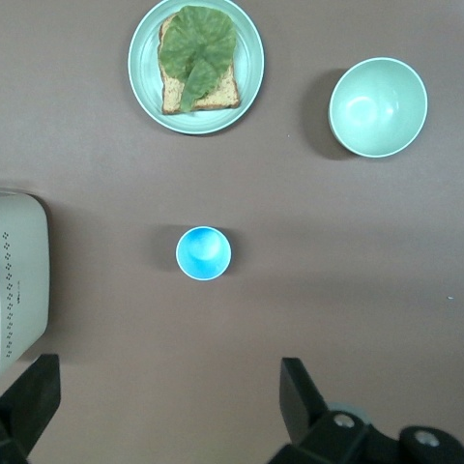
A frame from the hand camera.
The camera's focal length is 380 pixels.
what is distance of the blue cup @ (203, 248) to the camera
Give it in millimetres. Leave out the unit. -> 601
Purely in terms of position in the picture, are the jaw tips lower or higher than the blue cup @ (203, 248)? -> Lower
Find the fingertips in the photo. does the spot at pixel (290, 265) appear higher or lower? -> Higher
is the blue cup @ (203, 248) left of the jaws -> No
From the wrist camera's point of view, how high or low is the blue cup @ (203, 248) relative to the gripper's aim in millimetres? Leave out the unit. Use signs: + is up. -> 3
